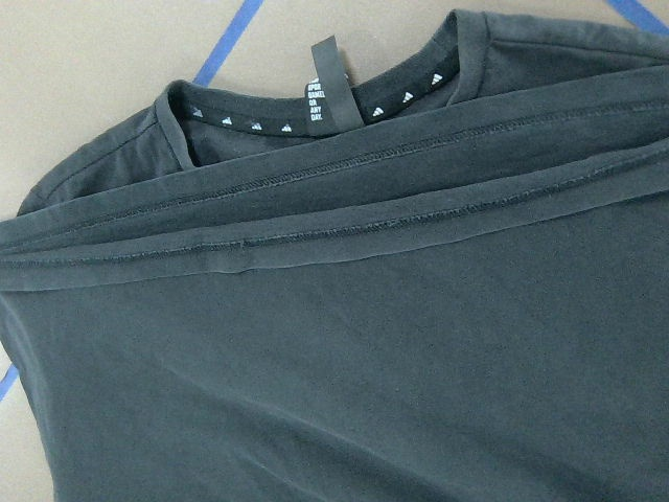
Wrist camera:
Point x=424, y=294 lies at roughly 0.294 metres from the camera.
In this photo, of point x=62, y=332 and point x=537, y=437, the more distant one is point x=62, y=332.
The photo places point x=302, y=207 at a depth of 0.301 metres.
